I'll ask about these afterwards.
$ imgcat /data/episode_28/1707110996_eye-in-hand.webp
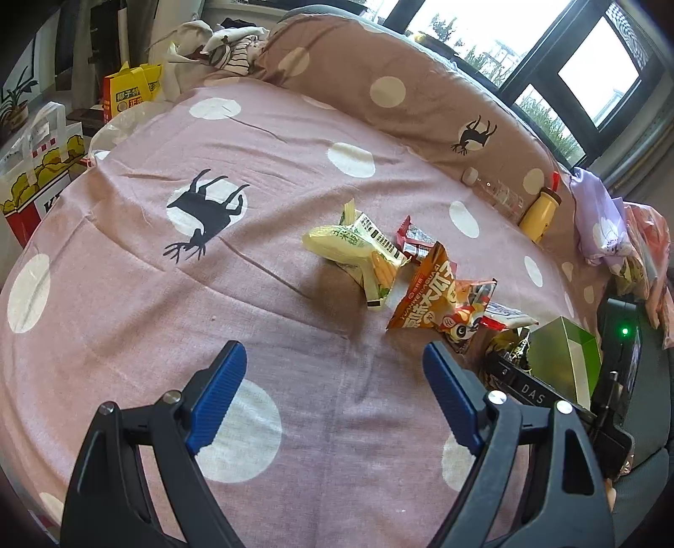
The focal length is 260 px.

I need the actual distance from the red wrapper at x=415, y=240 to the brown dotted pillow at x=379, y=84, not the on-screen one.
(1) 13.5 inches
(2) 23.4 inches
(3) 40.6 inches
1
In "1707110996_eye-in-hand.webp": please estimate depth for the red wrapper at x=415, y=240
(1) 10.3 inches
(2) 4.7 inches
1
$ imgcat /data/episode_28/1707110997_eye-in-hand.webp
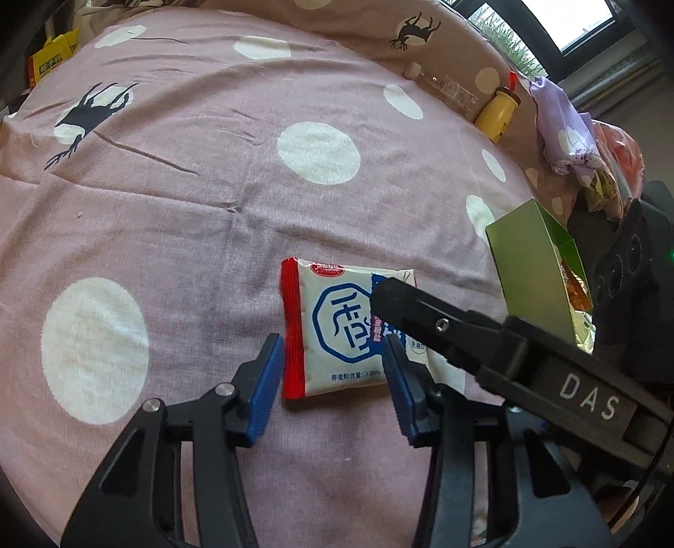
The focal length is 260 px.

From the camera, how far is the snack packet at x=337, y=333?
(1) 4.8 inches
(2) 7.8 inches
1
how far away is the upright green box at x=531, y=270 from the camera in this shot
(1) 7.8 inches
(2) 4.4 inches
1
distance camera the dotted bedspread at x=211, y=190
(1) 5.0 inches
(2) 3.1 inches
1
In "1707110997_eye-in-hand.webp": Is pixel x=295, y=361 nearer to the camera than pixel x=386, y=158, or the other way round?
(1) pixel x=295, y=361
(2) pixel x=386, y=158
1
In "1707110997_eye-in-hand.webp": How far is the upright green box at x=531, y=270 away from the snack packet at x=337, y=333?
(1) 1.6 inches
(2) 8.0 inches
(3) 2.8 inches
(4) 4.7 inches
2
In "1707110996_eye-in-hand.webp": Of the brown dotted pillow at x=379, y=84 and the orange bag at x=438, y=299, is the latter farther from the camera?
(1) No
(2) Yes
1
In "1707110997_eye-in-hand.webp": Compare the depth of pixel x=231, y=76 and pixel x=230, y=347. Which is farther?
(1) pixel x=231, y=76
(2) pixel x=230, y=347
1
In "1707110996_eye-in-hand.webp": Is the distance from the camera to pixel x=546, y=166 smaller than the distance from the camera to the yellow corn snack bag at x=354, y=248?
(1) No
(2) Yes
1
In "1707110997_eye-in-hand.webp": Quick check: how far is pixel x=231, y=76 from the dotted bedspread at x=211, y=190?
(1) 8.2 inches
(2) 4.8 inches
2
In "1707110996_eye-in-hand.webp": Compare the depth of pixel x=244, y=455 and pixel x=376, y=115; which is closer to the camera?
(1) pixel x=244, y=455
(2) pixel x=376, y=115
1
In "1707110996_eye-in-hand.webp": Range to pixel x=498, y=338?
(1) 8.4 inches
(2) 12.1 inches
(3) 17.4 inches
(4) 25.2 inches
1
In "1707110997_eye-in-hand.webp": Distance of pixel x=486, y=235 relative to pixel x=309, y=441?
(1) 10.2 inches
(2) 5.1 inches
1
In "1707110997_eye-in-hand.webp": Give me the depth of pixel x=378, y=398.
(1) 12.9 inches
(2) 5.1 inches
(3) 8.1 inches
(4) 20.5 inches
2
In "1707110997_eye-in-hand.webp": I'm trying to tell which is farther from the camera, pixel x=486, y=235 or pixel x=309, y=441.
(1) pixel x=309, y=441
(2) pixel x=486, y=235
2
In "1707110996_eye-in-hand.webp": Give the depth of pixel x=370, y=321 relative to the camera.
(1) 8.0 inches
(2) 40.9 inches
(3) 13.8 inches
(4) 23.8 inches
1
